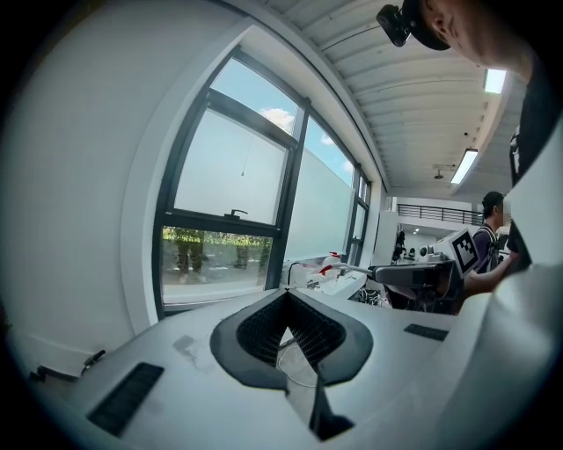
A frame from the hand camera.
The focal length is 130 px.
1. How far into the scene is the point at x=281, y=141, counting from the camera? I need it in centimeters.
105.8 centimeters
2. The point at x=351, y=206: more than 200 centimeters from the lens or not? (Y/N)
Y
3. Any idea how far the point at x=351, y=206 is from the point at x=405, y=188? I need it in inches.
108.2 inches
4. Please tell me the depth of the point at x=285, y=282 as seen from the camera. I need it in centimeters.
118.7 centimeters
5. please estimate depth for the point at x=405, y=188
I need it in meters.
3.213 meters
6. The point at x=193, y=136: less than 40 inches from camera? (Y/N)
Y
